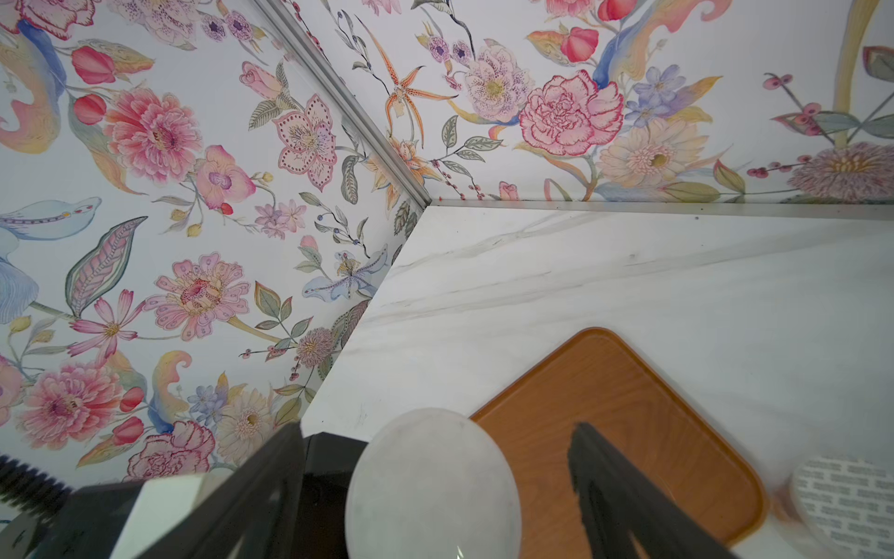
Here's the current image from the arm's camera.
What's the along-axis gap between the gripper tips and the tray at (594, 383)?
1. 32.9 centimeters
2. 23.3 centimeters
2. 23.3 centimeters
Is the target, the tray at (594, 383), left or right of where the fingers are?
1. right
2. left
1. right
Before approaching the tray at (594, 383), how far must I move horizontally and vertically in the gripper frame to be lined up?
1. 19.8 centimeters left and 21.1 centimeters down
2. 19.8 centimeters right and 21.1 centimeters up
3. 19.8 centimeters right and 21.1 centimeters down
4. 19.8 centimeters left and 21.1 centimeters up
3. 19.8 centimeters right and 21.1 centimeters down
